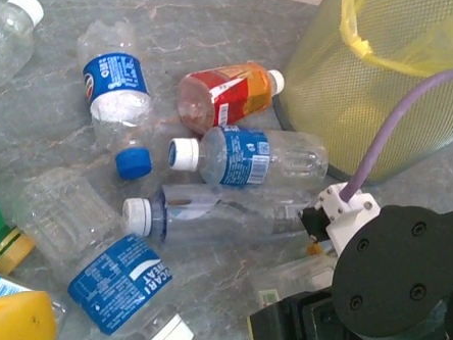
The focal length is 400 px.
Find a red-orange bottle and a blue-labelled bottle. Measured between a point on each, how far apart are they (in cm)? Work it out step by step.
Red-orange bottle: at (216, 96), depth ~ 39.7 cm
Blue-labelled bottle: at (234, 155), depth ~ 37.2 cm
Offset in the image plane ~ 6.1 cm
Depth offset = 39.7 - 37.2 = 2.5 cm
Total distance = sqrt(offset in the image plane**2 + depth offset**2) = sqrt(6.1**2 + 2.5**2) = 6.6 cm
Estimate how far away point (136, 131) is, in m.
0.36
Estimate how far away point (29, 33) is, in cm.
36.7
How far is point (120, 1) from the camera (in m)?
0.50
